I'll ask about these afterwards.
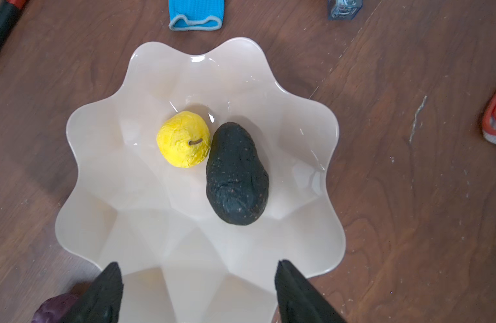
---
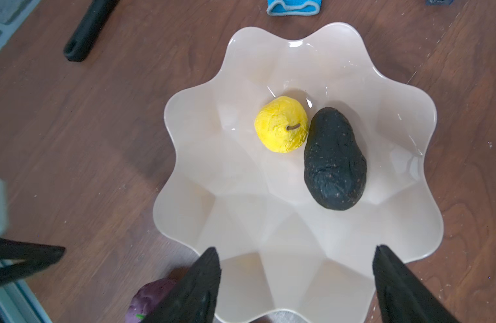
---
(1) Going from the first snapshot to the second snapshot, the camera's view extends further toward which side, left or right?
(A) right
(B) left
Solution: B
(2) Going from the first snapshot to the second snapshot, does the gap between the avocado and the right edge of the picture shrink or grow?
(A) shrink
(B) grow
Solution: A
